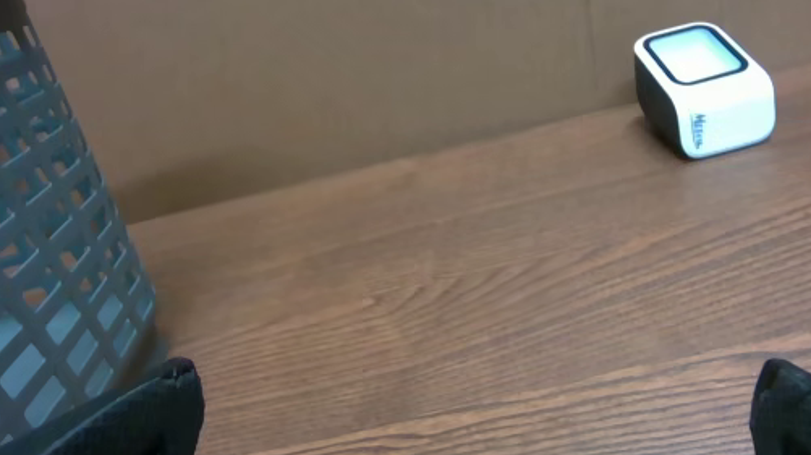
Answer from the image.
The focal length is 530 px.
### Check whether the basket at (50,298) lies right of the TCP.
no

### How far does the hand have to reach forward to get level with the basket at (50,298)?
6.1 in

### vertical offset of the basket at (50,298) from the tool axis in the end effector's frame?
down: 3.8 in

